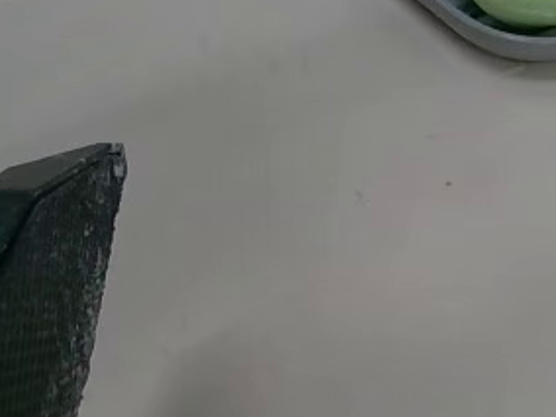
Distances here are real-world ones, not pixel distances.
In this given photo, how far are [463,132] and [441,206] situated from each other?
2.3 cm

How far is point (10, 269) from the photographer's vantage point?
71mm

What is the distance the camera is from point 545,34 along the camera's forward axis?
16.3 centimetres

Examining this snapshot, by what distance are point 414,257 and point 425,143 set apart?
31 millimetres

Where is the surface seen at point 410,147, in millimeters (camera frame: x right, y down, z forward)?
(27, -13, 158)

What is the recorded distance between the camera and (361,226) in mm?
143

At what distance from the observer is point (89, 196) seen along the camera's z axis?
93 millimetres

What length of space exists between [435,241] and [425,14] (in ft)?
0.240

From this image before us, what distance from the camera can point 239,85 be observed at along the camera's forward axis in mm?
178

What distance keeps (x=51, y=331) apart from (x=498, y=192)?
3.65 inches

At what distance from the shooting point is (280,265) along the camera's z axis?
139 millimetres

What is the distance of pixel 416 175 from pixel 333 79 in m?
0.037

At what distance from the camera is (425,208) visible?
144 millimetres

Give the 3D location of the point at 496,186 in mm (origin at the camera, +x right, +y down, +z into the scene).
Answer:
(42, -4, 146)

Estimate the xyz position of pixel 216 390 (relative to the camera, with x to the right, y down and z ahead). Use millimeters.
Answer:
(-9, 28, 123)

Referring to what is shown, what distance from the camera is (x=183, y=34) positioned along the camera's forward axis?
0.631 ft

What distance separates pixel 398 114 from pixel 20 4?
4.43 inches

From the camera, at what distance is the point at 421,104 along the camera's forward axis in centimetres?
16.7
